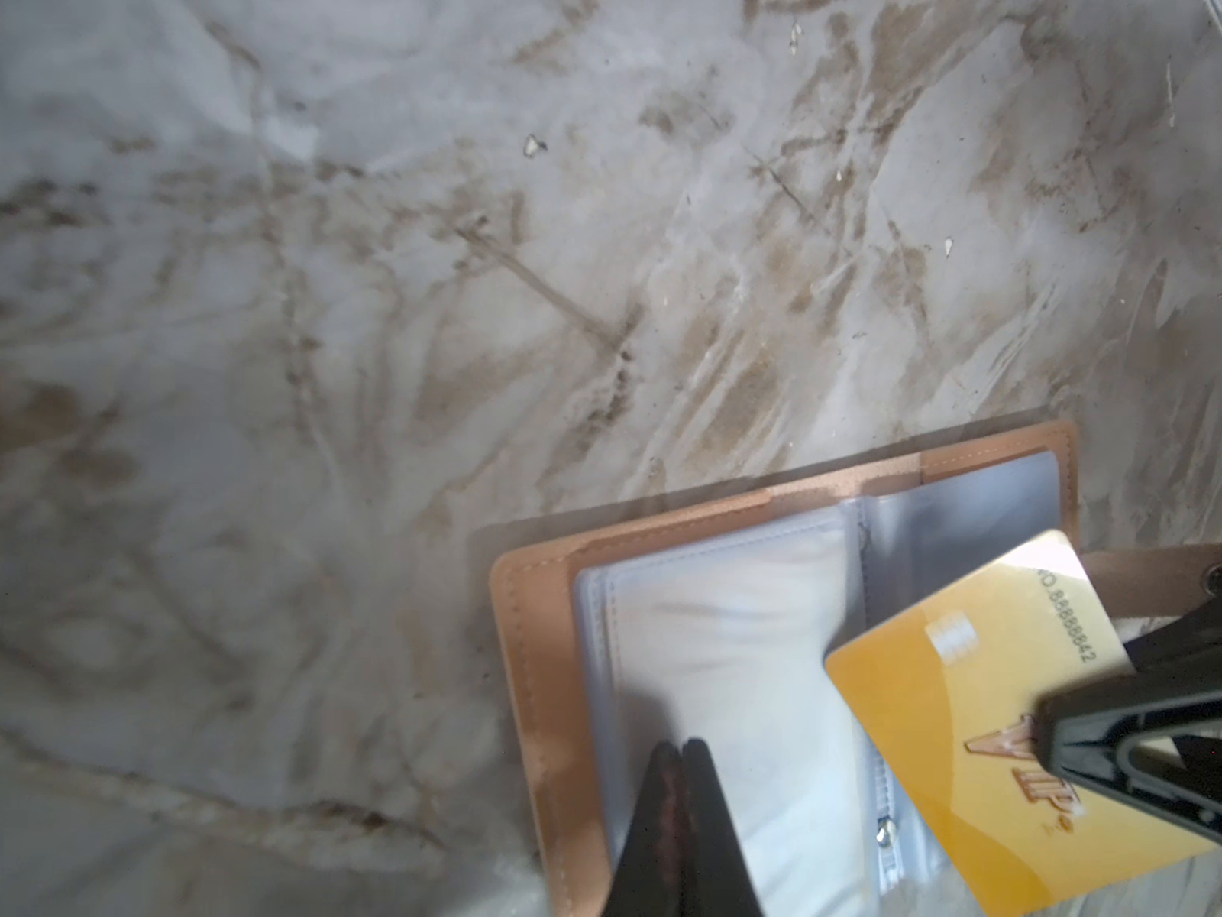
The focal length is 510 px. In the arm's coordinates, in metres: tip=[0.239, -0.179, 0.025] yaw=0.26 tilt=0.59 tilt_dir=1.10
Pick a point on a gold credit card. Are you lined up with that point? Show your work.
Gold credit card: pixel (945, 676)
Spot straight below the gripper: (656, 738)
Error right in the picture ≈ 0.062 m
Error up in the picture ≈ 0.008 m
Picture right, in the arm's axes = (cos(yaw), sin(yaw)) = (cos(0.26), sin(0.26)) = (0.966, 0.257)
Picture up, in the arm's axes = (-sin(yaw), cos(yaw)) = (-0.257, 0.966)
Move = error right × picture right + error up × picture up = 0.062 × (0.966, 0.257) + 0.008 × (-0.257, 0.966) = (0.058, 0.024) m
Target = tip + move = (0.239, -0.179) + (0.058, 0.024) = (0.297, -0.155) m
Distance to move = √(0.058² + 0.024²) = 0.063 m
Lined up (within 0.02 m)? 0.063 ≥ 0.02, so no
